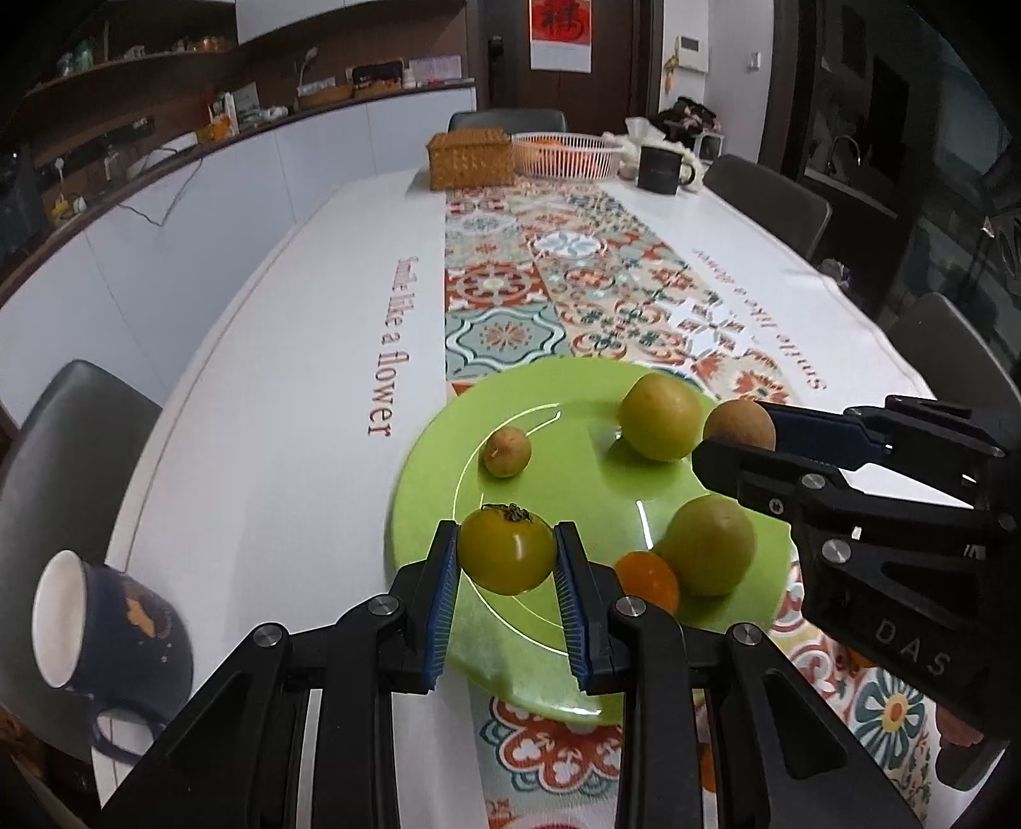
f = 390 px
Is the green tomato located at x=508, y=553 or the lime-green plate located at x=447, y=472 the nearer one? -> the green tomato
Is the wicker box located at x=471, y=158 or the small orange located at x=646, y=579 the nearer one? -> the small orange
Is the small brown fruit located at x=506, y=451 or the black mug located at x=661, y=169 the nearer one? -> the small brown fruit
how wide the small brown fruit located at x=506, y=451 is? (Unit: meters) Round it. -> 0.03 meters
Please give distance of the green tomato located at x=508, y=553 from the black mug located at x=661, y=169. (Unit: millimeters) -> 782 millimeters
